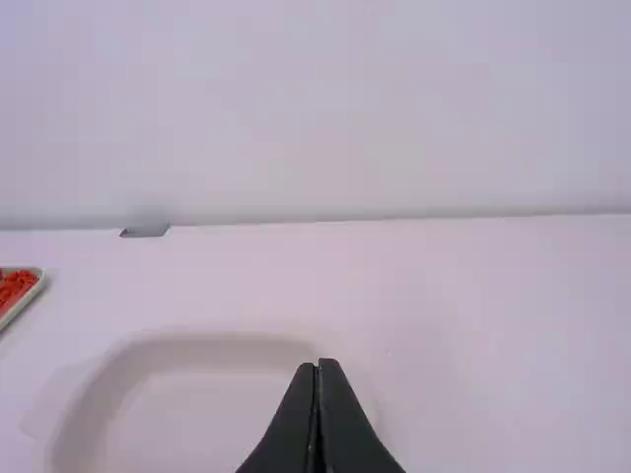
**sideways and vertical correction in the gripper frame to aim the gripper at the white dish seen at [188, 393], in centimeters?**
The gripper should go 10.7 cm left and 18.0 cm down.

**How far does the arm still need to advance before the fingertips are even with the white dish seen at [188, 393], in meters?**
The white dish seen at [188, 393]: 0.160 m.

